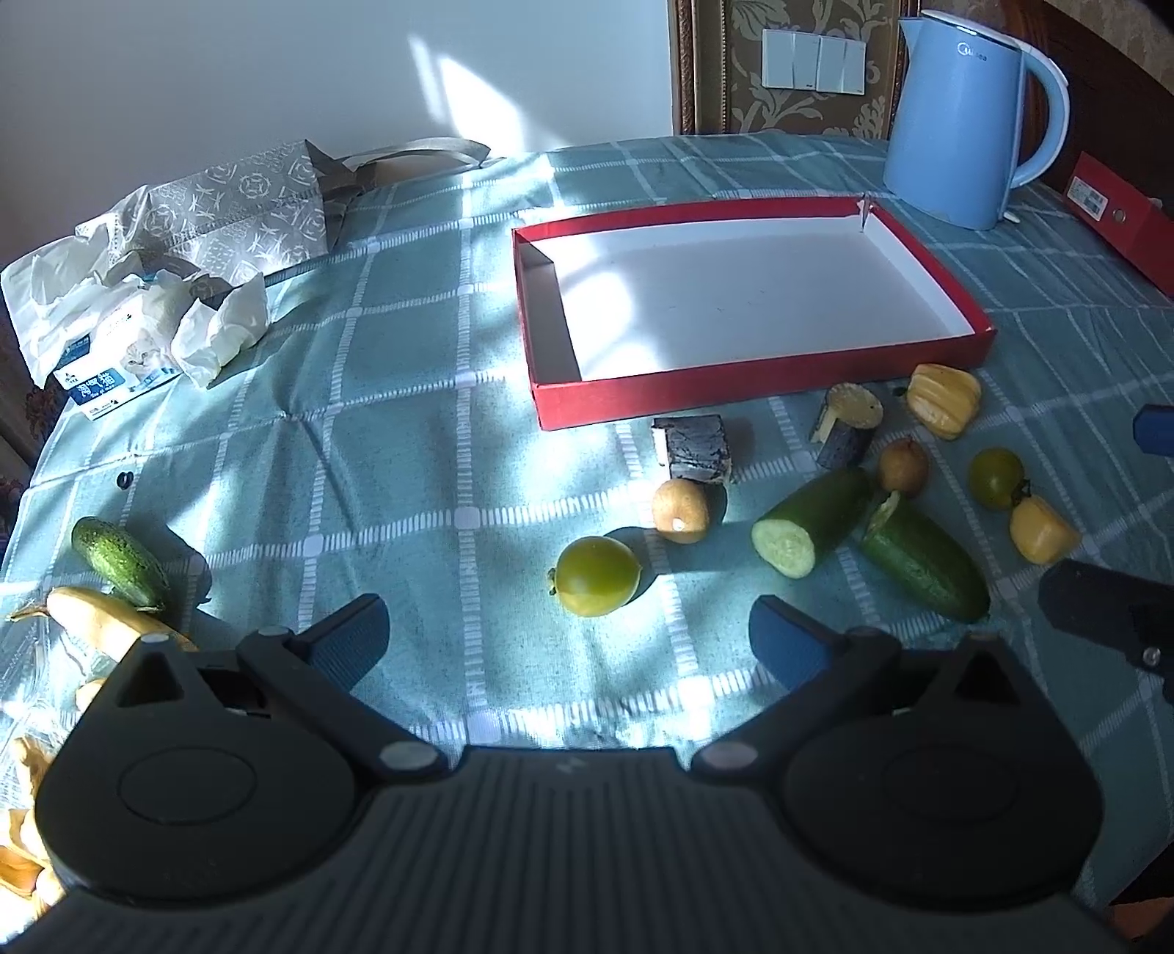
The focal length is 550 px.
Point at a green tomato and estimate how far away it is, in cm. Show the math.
Position in the image: (596, 574)
Endpoints: (564, 607), (625, 545)
Apparent size = √((625 − 564)² + (607 − 545)²) = 87 px
Physical size ≈ 3.6 cm
Depth = focal length × physical size ÷ apparent size = 550 × 3.6 ÷ 87 = 22.8 cm
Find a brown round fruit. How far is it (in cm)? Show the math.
Position in the image: (679, 501)
Endpoints: (680, 478), (680, 543)
Apparent size = 543 − 478 = 65 px
Physical size ≈ 2.9 cm
Depth = focal length × physical size ÷ apparent size = 550 × 2.9 ÷ 65 = 24.5 cm
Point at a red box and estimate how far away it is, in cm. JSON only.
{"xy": [682, 306], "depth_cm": 35.6}
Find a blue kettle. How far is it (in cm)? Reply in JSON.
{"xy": [952, 160], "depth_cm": 39.2}
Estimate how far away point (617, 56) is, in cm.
59.7
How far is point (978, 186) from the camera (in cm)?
39.7
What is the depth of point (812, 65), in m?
0.549
